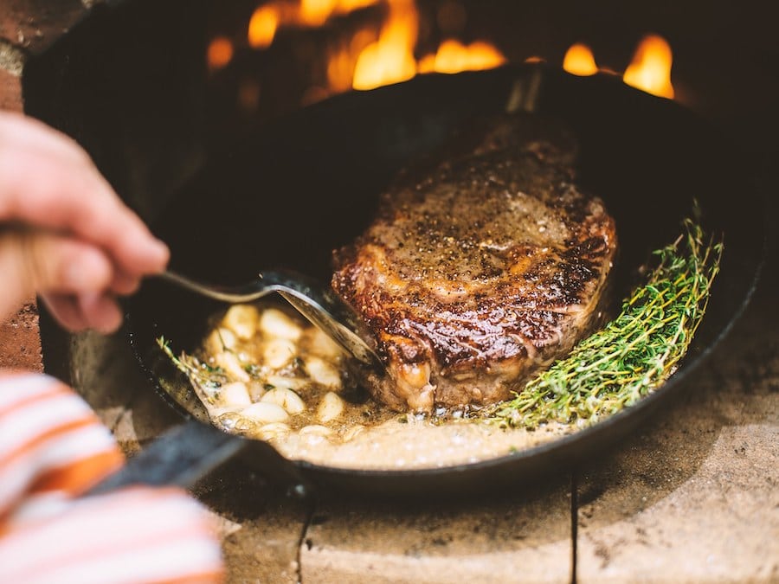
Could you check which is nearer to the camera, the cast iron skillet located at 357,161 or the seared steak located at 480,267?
That would be the seared steak.
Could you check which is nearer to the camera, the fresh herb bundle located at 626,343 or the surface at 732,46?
That would be the fresh herb bundle located at 626,343.
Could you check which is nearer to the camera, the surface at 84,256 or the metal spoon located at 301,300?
That would be the surface at 84,256.
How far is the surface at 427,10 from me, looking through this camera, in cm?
I'd estimate 57.7 cm.
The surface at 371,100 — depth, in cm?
The camera is 52.6 cm from the surface at 371,100.
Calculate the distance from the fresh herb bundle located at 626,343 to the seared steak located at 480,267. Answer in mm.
~67 mm
